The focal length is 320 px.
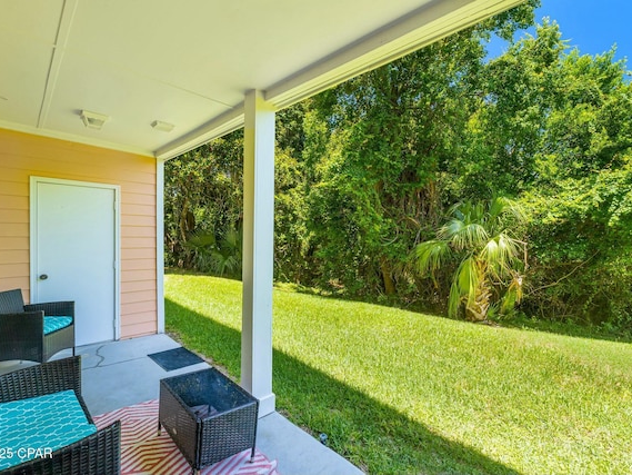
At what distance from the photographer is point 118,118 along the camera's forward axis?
3.17m

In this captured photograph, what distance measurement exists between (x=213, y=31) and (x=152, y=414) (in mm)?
2699

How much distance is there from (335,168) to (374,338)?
3936 mm

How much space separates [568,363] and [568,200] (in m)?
2.94

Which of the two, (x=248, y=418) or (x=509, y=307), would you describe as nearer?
(x=248, y=418)

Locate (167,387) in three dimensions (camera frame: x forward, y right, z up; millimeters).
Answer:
(2071, -949, -961)

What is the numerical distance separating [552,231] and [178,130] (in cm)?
601

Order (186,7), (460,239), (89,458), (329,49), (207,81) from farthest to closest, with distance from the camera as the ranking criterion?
(460,239) > (207,81) > (329,49) > (186,7) > (89,458)

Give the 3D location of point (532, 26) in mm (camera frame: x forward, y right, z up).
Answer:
(6420, 4500, 4374)

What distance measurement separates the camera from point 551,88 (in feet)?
20.5

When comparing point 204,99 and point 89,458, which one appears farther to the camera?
point 204,99

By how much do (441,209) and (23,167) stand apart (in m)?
6.65

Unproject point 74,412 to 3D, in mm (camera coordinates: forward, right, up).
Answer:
(1719, -1264, -918)

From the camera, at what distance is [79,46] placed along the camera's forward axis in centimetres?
192

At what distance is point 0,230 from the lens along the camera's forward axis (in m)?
3.47

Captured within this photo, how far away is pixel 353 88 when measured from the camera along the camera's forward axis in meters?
7.30

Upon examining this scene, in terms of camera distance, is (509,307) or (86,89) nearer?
(86,89)

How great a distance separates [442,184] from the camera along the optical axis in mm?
6759

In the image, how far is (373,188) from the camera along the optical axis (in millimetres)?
7018

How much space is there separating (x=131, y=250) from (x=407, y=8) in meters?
4.28

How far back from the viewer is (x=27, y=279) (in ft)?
11.8

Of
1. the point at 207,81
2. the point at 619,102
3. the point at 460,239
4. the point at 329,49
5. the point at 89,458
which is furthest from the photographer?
the point at 619,102

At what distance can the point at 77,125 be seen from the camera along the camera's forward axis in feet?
11.3
